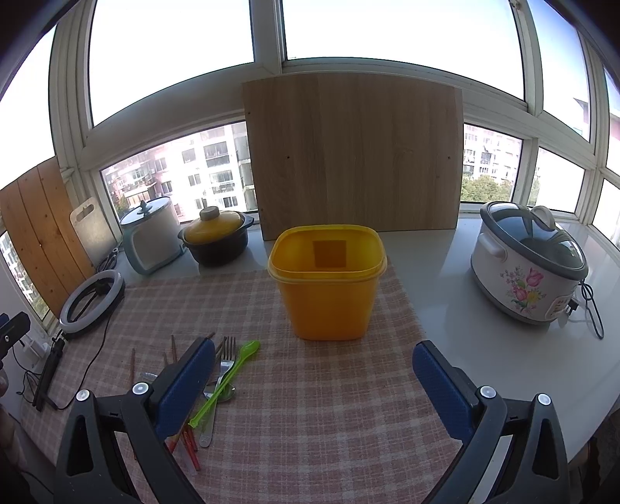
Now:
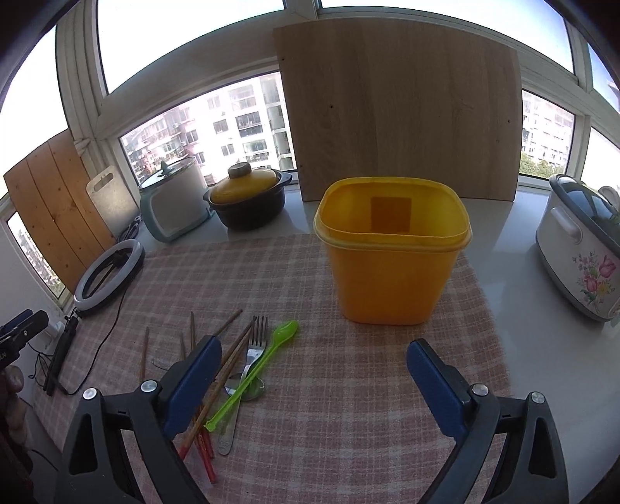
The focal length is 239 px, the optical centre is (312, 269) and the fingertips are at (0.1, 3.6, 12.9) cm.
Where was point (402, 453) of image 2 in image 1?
[348, 437]
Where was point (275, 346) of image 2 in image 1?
[242, 360]
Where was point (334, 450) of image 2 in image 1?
[292, 437]
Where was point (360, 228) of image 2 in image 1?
[304, 266]
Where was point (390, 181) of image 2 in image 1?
[327, 228]
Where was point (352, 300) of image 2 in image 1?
[301, 323]
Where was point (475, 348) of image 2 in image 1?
[405, 355]
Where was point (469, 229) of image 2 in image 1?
[384, 262]
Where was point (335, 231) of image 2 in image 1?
[282, 271]
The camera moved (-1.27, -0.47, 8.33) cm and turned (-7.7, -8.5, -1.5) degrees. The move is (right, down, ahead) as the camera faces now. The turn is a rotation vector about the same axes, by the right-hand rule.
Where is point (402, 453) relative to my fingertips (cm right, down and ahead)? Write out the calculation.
In image 1: (348, 437)
Lens distortion: too large to triangulate
Depth ≈ 16.7 cm
Right of the camera ≈ 8.7 cm
Down from the camera ≈ 17.7 cm
From the fingertips = (right, down, depth) − fingertips = (8.7, 17.7, 16.7) − (0.1, 3.6, 12.9) = (8.6, 14.1, 3.8) cm
Is that point where the fingertips would close? no
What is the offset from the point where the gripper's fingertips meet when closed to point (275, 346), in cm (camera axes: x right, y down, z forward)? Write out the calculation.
In image 1: (242, 360)
Lens distortion: too large to triangulate
Depth ≈ 27.4 cm
Right of the camera ≈ -4.4 cm
Down from the camera ≈ 9.2 cm
From the fingertips = (right, down, depth) − fingertips = (-4.4, 9.2, 27.4) − (0.1, 3.6, 12.9) = (-4.5, 5.6, 14.5) cm
Is that point where the fingertips would close? no
